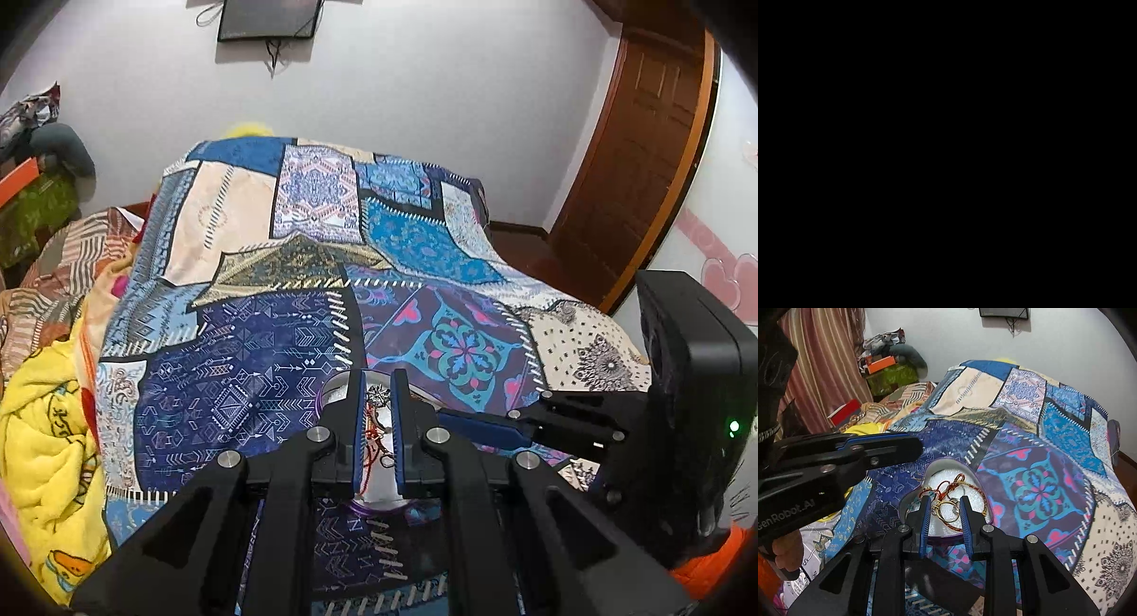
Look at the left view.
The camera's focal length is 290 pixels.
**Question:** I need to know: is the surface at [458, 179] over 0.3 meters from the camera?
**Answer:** yes

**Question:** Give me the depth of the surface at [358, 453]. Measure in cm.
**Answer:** 7.6 centimeters

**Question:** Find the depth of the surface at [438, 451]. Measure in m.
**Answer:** 0.072 meters

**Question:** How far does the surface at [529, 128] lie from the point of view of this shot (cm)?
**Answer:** 138.0 centimeters

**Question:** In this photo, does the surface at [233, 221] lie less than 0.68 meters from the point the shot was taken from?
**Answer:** yes

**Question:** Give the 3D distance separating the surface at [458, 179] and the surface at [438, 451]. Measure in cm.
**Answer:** 79.9 centimeters

